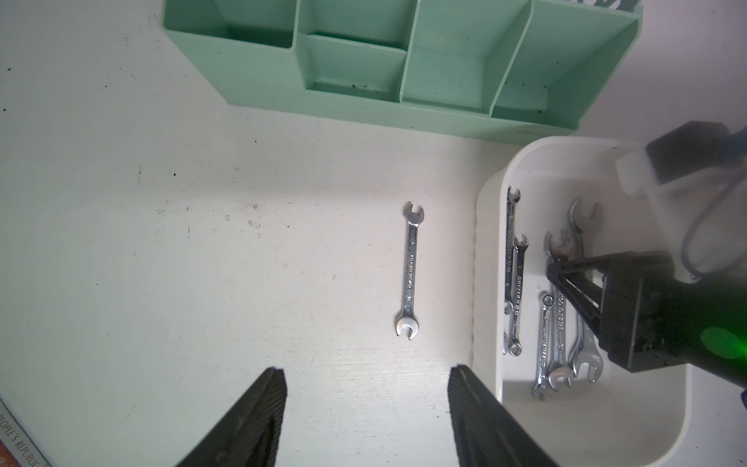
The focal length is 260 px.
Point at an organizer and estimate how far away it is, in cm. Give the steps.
Position in the image: (502, 70)
Edges: (200, 72), (612, 72)
Size in the image = 612 - 200 = 412 px
Real size ≈ 32.8 cm
Depth = focal length × real size / size in the image = 260 × 32.8 / 412 = 20.7 cm
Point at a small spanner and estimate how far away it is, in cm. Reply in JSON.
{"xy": [546, 297], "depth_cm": 26.8}
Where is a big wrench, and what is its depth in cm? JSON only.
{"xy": [584, 354], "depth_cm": 26.8}
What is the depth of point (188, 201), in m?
0.25
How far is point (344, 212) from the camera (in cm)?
25.7
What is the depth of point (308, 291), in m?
0.25
